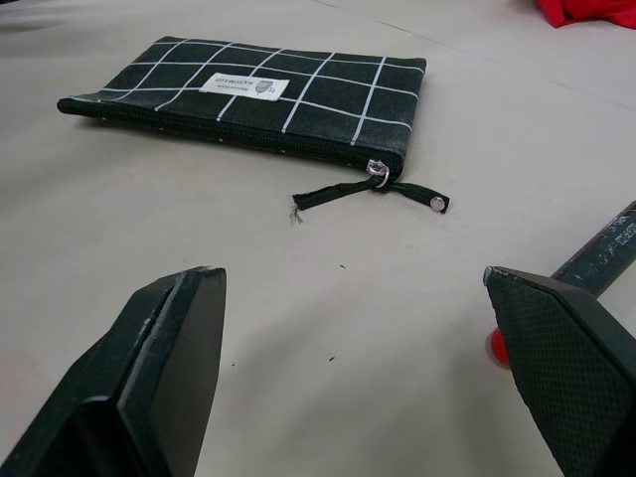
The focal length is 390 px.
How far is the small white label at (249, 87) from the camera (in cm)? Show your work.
Physical size ≈ 5.0 cm
Edges: (204, 83), (283, 90)
Size in the image = sqrt((283 - 204)^2 + (90 - 83)^2) = 79 px
Depth = focal length * physical size / size in the image = 390 * 5.0 / 79 = 24.7 cm
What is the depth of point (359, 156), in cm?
19.7
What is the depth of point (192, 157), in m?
0.23
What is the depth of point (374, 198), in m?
0.20
